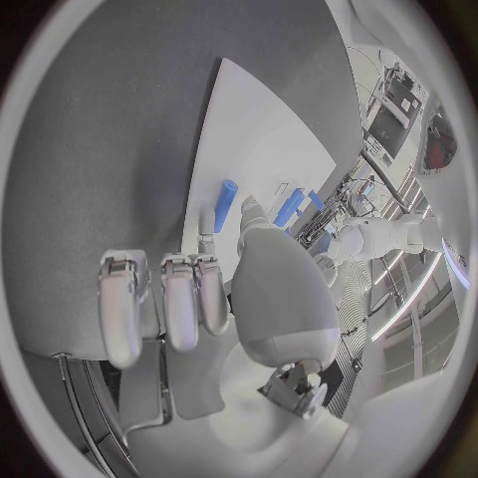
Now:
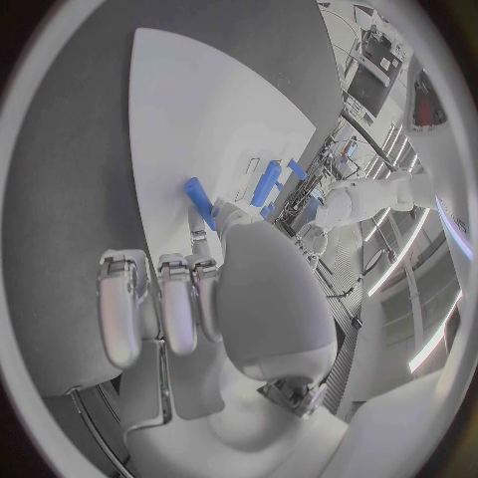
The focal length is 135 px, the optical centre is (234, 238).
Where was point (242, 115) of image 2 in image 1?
[280, 145]
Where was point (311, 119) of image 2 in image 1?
[332, 156]
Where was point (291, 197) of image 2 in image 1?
[306, 227]
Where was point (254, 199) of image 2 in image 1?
[277, 219]
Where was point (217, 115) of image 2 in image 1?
[263, 142]
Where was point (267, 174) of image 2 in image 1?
[291, 199]
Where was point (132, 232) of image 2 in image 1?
[175, 219]
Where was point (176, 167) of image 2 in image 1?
[226, 175]
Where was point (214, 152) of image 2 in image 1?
[255, 171]
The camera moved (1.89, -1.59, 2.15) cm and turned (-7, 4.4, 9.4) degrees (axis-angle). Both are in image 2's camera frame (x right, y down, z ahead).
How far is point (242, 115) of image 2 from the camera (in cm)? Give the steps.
Match in image 1: (280, 145)
Lens distortion: too large to triangulate
Estimated depth ≈ 10.3 cm
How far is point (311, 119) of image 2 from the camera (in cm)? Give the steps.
Match in image 1: (332, 156)
Lens distortion: too large to triangulate
Estimated depth ≈ 21.8 cm
